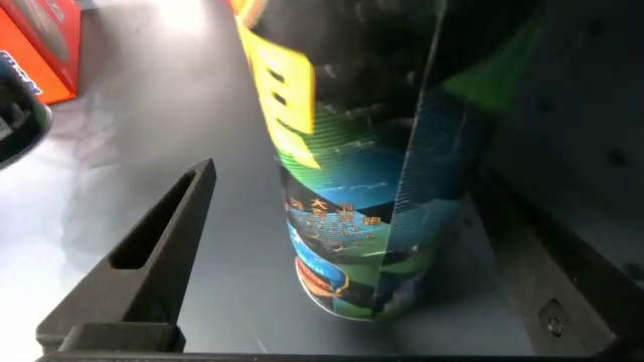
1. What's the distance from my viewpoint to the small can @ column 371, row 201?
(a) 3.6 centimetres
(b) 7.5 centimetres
(b)
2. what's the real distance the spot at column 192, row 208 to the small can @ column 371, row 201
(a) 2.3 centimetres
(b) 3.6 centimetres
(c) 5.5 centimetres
(c)
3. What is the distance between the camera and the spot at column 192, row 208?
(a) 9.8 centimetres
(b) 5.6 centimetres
(a)
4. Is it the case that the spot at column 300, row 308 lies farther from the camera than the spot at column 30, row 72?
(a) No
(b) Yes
(a)
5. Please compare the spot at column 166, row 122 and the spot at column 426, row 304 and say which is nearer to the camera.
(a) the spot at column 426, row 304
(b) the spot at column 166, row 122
(a)
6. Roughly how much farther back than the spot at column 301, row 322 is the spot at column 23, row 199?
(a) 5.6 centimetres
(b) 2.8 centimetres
(a)
